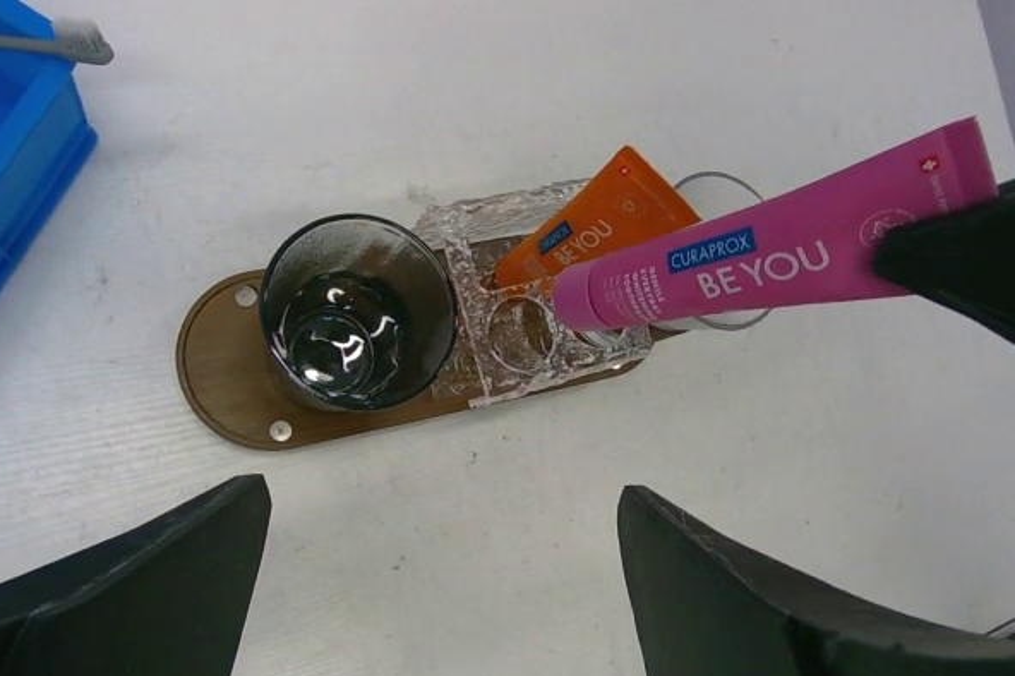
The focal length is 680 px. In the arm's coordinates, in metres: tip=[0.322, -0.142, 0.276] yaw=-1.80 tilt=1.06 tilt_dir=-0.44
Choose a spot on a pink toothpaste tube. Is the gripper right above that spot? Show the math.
Pink toothpaste tube: pixel (775, 258)
Where the gripper would land: (302, 505)
Gap right in the image ≈ 0.107 m
Gap up in the image ≈ 0.073 m
Image right, in the arm's axes = (cos(yaw), sin(yaw)) = (cos(-1.80), sin(-1.80)) = (-0.227, -0.974)
Image up, in the arm's axes = (-sin(yaw), cos(yaw)) = (0.974, -0.227)
Move = gap right × image right + gap up × image up = 0.107 × (-0.227, -0.974) + 0.073 × (0.974, -0.227) = (0.047, -0.121) m
Target = tip + move = (0.322, -0.142) + (0.047, -0.121) = (0.369, -0.263) m
Distance to move = √(0.047² + (-0.121)²) = 0.130 m
Lined up (within 0.02 m)? 0.130 ≥ 0.02, so no
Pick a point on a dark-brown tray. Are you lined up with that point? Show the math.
Dark-brown tray: pixel (227, 369)
Where the gripper would land: (302, 505)
Gap right in the image ≈ -0.045 m
Gap up in the image ≈ 0.072 m
Image right, in the arm's axes = (cos(yaw), sin(yaw)) = (cos(-1.80), sin(-1.80)) = (-0.227, -0.974)
Image up, in the arm's axes = (-sin(yaw), cos(yaw)) = (0.974, -0.227)
Move = gap right × image right + gap up × image up = -0.045 × (-0.227, -0.974) + 0.072 × (0.974, -0.227) = (0.080, 0.027) m
Target = tip + move = (0.322, -0.142) + (0.080, 0.027) = (0.402, -0.115) m
Distance to move = √(0.080² + 0.027²) = 0.084 m
Lined up (within 0.02 m)? 0.084 ≥ 0.02, so no
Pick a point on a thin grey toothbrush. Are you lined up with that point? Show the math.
Thin grey toothbrush: pixel (21, 38)
Where the gripper would land: (302, 505)
Gap right in the image ≈ -0.139 m
Gap up in the image ≈ 0.199 m
Image right, in the arm's axes = (cos(yaw), sin(yaw)) = (cos(-1.80), sin(-1.80)) = (-0.227, -0.974)
Image up, in the arm's axes = (-sin(yaw), cos(yaw)) = (0.974, -0.227)
Move = gap right × image right + gap up × image up = -0.139 × (-0.227, -0.974) + 0.199 × (0.974, -0.227) = (0.225, 0.090) m
Target = tip + move = (0.322, -0.142) + (0.225, 0.090) = (0.547, -0.052) m
Distance to move = √(0.225² + 0.090²) = 0.242 m
Lined up (within 0.02 m)? 0.242 ≥ 0.02, so no
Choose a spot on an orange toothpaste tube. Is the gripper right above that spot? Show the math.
Orange toothpaste tube: pixel (604, 215)
Where the gripper would land: (302, 505)
Gap right in the image ≈ 0.113 m
Gap up in the image ≈ 0.132 m
Image right, in the arm's axes = (cos(yaw), sin(yaw)) = (cos(-1.80), sin(-1.80)) = (-0.227, -0.974)
Image up, in the arm's axes = (-sin(yaw), cos(yaw)) = (0.974, -0.227)
Move = gap right × image right + gap up × image up = 0.113 × (-0.227, -0.974) + 0.132 × (0.974, -0.227) = (0.103, -0.140) m
Target = tip + move = (0.322, -0.142) + (0.103, -0.140) = (0.425, -0.282) m
Distance to move = √(0.103² + (-0.140)²) = 0.174 m
Lined up (within 0.02 m)? 0.174 ≥ 0.02, so no
